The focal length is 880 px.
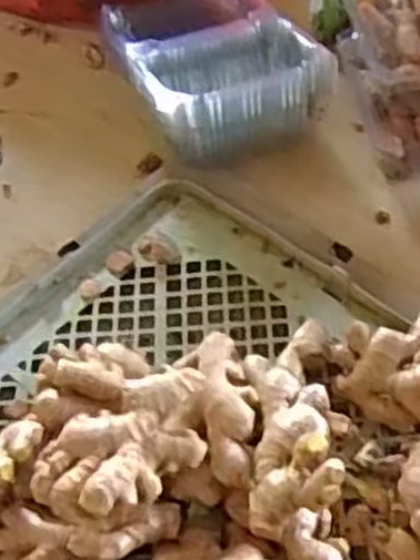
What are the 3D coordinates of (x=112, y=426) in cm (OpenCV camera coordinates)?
(-5.4, 8.2, 49.3)

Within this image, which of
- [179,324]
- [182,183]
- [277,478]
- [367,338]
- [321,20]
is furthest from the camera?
[321,20]

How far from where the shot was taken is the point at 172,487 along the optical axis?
52.2cm

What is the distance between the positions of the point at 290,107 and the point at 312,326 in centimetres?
18.7

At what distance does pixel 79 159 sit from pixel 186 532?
1.202 ft

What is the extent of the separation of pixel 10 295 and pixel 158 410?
0.197m

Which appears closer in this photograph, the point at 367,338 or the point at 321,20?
the point at 367,338

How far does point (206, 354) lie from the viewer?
0.548 m

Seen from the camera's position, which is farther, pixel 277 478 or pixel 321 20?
pixel 321 20

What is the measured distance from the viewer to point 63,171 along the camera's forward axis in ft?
2.466

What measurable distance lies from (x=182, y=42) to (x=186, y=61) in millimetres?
16

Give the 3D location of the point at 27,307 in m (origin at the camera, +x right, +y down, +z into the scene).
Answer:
(-0.134, 0.020, 0.645)

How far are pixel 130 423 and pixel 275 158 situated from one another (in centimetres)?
31.4

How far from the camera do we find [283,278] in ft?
2.092

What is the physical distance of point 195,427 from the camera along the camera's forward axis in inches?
20.61

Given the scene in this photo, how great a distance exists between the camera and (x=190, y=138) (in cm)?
67.3

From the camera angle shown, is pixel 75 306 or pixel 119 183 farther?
pixel 119 183

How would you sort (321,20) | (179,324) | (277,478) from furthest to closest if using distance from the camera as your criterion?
(321,20), (179,324), (277,478)

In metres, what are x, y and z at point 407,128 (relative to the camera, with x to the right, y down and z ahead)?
(0.157, -0.121, 0.689)

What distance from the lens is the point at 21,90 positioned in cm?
80.4

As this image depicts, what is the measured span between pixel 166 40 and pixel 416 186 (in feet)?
0.788

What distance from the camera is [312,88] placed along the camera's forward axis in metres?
0.679

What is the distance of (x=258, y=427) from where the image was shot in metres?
0.518
